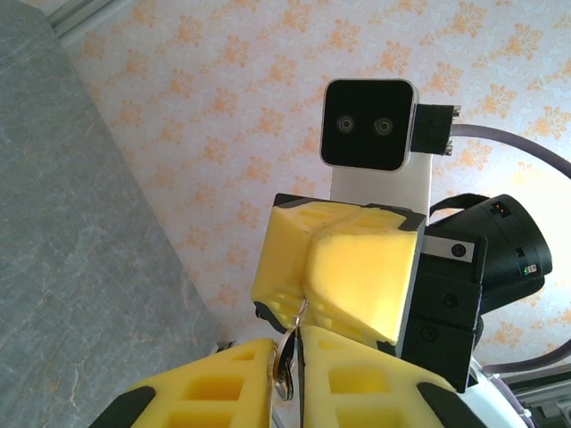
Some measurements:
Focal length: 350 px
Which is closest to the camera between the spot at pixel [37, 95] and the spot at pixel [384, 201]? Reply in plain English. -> The spot at pixel [384, 201] is closer to the camera.
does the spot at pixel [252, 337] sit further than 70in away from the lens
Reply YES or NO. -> NO
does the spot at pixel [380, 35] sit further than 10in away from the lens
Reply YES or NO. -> YES
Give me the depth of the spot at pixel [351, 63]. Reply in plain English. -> Depth: 24.1in.
